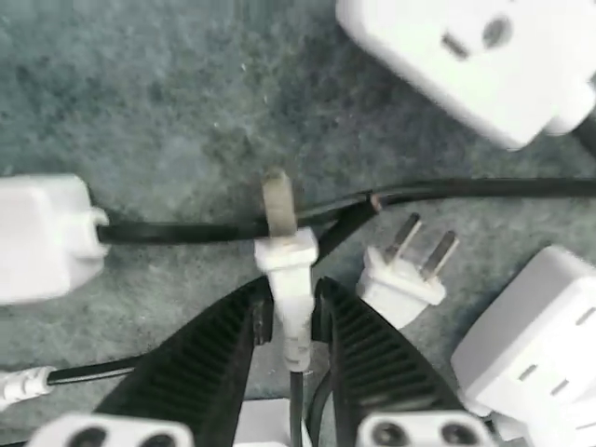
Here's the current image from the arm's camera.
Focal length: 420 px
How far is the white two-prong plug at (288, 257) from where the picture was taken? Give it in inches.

roughly 4.1 in

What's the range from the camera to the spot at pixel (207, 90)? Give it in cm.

roughly 10.1 cm

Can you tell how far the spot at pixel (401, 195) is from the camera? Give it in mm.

roughly 112 mm

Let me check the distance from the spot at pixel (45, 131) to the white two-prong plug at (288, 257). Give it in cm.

roughly 6.9 cm

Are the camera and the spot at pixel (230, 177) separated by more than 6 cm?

yes

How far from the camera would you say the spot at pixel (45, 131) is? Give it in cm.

roughly 10.6 cm

